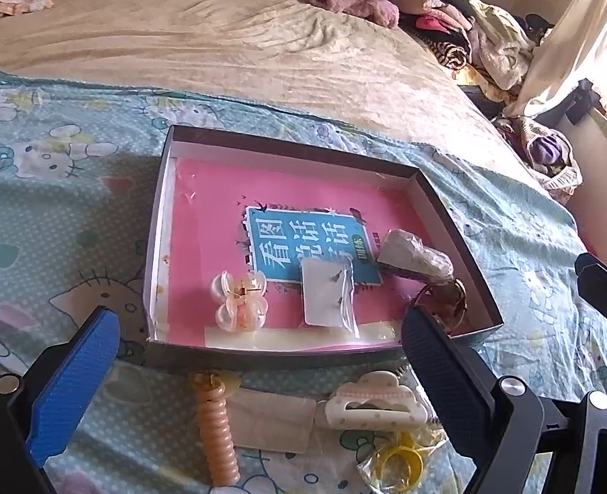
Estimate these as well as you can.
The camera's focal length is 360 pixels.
Prompt: Give me the range from the camera to the bed at (172, 35).
Response: Its depth is about 0.569 meters.

Prompt: Which has the larger distance to the camera, the shallow box at (320, 161) or the spot at pixel (303, 14)?
Response: The spot at pixel (303, 14), by depth.

Prompt: The pearl clip at (240, 300) and the orange spiral clip at (216, 431): which is further from the camera?
Response: That's the pearl clip.

Prompt: Guess how far the spot at pixel (459, 200) is from the lens.
Response: Maybe 0.491 meters.

Prompt: Is the spot at pixel (124, 4) farther from the camera than the spot at pixel (177, 184), or is it the other way around?
Response: The spot at pixel (124, 4), by depth.

Prompt: How much distance lies between the shallow box at (320, 161) and the spot at pixel (299, 7), point to point?
Response: It comes to 0.988 meters.

